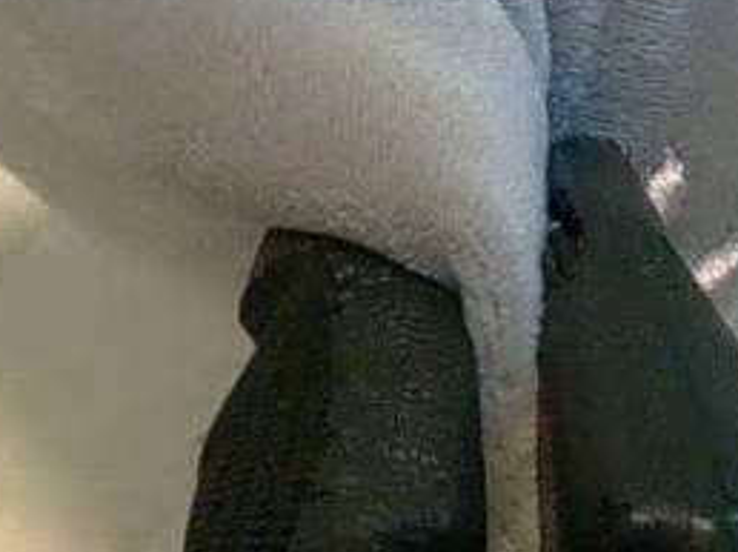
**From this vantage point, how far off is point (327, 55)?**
Looks like 7.8 cm.

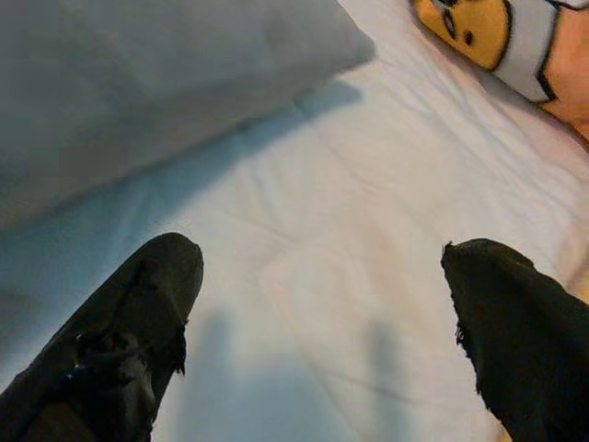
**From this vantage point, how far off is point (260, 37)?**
Looks like 17.9 cm.

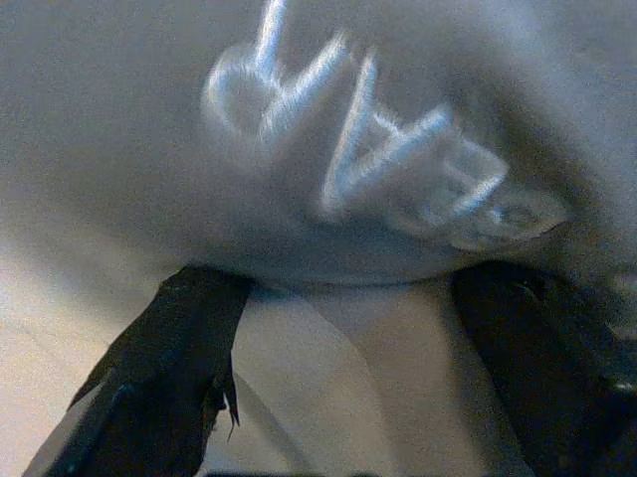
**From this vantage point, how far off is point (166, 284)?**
Looks like 7.8 cm.

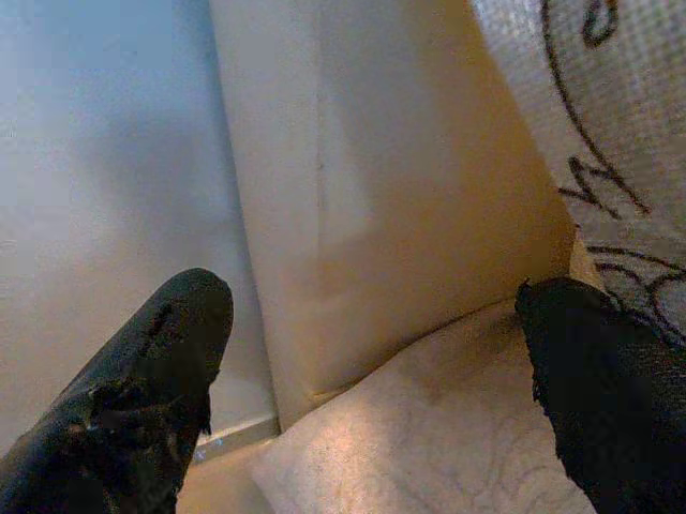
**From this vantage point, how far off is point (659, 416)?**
Looks like 6.2 cm.

